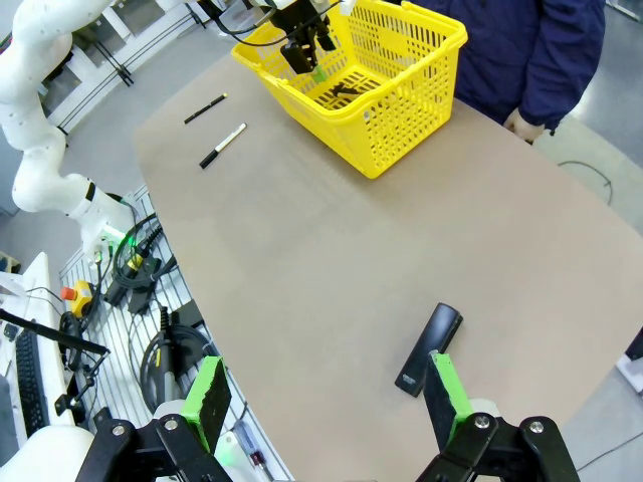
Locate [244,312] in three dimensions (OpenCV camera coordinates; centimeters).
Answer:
(-12.0, 9.7, 55.9)

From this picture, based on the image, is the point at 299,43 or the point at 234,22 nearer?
the point at 299,43

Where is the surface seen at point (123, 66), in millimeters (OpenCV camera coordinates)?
(-2330, -2167, 3461)

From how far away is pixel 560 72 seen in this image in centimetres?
51.5

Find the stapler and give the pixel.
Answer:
(429, 347)

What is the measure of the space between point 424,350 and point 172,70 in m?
3.73

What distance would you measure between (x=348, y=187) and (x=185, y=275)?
1.085 feet

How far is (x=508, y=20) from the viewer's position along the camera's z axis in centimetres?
50.8

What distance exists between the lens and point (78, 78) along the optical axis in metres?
3.26

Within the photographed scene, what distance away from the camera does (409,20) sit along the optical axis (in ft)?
1.61

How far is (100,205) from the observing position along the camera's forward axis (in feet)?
2.83

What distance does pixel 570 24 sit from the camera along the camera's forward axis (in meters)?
0.42

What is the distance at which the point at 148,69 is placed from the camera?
3.45 m

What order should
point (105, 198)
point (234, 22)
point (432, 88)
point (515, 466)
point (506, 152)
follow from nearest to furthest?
point (515, 466) < point (432, 88) < point (506, 152) < point (105, 198) < point (234, 22)

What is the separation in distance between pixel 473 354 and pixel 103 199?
3.127ft

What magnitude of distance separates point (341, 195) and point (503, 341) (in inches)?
13.37

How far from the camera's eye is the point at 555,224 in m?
0.45

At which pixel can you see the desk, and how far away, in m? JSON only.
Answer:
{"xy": [332, 252], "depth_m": 0.554}
